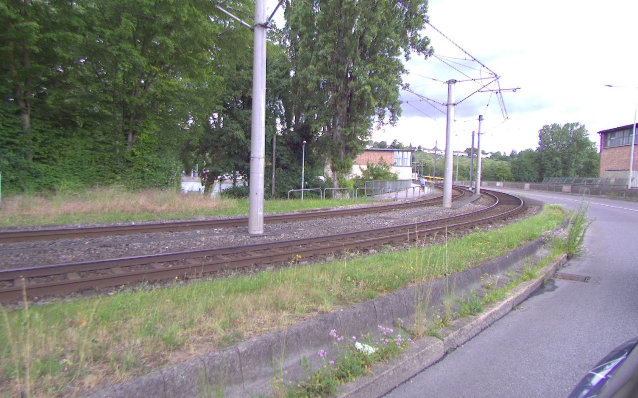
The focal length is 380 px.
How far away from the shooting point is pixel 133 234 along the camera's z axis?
843cm

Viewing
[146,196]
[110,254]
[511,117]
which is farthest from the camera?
[511,117]

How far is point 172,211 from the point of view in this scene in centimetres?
1370

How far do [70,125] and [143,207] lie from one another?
5878 millimetres

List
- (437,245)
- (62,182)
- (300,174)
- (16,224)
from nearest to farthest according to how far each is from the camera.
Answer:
1. (437,245)
2. (16,224)
3. (62,182)
4. (300,174)

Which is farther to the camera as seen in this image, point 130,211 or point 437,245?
point 130,211

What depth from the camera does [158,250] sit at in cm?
758

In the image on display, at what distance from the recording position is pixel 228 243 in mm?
8745

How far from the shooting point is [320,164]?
113 ft

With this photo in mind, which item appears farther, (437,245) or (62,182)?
(62,182)

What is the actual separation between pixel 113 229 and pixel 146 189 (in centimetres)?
831

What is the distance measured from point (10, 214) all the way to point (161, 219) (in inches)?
168

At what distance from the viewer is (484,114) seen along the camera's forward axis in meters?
33.6

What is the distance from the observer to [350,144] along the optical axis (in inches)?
991

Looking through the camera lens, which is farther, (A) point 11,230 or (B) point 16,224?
(B) point 16,224

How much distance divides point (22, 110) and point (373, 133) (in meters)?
19.0

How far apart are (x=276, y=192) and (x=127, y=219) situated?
15894mm

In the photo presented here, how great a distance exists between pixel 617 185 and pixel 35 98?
151 ft

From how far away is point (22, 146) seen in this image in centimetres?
1353

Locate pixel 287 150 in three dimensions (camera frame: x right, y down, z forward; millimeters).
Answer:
(-2377, -3490, 28153)

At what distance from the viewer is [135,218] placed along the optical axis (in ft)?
38.4

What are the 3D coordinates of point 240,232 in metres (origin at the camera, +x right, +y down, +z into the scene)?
(-2.07, 0.85, 9.84)

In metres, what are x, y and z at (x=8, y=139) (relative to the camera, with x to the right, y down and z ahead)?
(-11.30, -2.09, 13.02)
